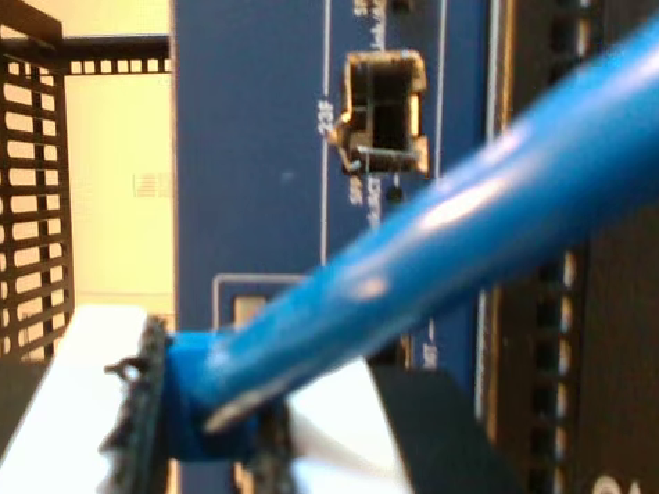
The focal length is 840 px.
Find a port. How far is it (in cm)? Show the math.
Location: (387, 100)
Opposite edges: (379, 52), (379, 172)
Apparent size = 172 - 52 = 120 px
True size ≈ 1.6 cm
Distance from the camera = focal length × true size / apparent size = 840 × 1.6 / 120 = 11.2 cm
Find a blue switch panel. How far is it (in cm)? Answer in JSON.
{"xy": [267, 181], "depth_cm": 12.0}
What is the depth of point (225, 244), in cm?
12.3
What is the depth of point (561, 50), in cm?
10.4
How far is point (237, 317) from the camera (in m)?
0.12
